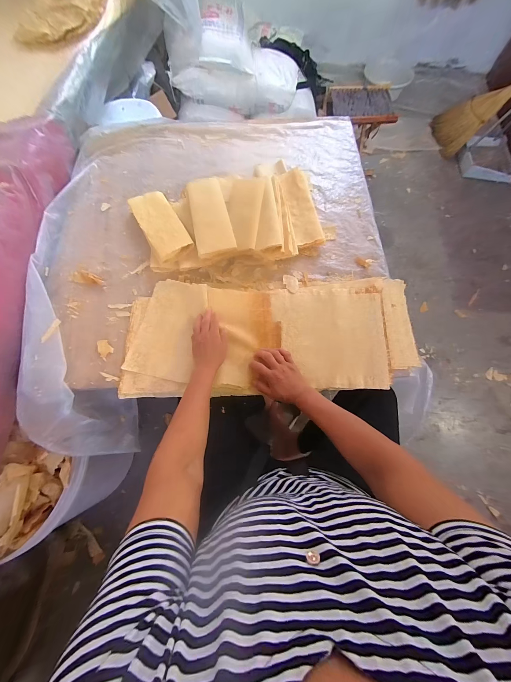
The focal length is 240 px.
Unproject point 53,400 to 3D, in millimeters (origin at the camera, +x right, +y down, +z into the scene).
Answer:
(-497, 147, 600)

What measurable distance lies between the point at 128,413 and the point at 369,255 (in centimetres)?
85.3

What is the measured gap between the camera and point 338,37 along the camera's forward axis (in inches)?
68.82

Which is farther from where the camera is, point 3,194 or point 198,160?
point 198,160

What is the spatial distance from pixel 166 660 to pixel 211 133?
1.230 meters

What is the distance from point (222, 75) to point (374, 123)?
0.861 meters

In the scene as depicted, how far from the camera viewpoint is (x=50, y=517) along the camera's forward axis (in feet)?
2.027

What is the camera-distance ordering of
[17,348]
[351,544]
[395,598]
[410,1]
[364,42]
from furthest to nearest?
1. [364,42]
2. [410,1]
3. [17,348]
4. [351,544]
5. [395,598]

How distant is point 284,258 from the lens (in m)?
0.723

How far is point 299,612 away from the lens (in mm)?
182

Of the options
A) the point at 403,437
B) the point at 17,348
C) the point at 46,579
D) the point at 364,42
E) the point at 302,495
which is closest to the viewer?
the point at 302,495

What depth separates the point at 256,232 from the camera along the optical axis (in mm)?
673

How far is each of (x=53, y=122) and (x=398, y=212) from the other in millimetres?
1649

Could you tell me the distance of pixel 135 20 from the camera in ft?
3.611

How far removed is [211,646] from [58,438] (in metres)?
0.623

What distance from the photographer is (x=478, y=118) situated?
1409mm

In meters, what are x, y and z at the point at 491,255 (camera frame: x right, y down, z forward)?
(1.373, -0.496, 1.417)

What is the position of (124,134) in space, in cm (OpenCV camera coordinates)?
(-47.5, -74.8, 88.0)

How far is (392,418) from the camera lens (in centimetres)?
62.9

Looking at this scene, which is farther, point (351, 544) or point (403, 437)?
point (403, 437)

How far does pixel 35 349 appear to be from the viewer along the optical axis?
624 mm

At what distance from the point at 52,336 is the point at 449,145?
232.3cm
